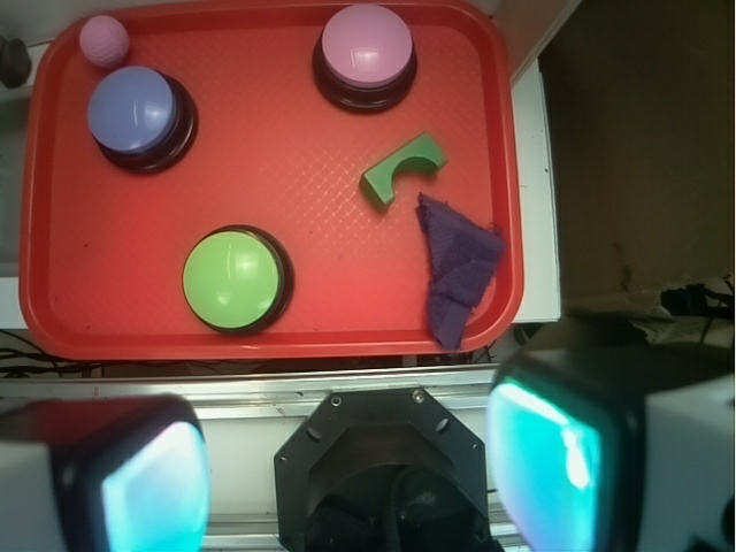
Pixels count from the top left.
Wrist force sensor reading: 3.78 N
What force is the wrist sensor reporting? 3.78 N
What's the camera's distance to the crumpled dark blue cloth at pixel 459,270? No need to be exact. 0.29 m
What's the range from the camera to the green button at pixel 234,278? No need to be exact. 0.27 m
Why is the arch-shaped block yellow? It isn't yellow; it's green.
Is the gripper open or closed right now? The gripper is open, with its two fingers spread wide apart.
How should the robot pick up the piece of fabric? Pinch a raised fold and lift gently.
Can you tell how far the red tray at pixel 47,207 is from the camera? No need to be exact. 0.30 m
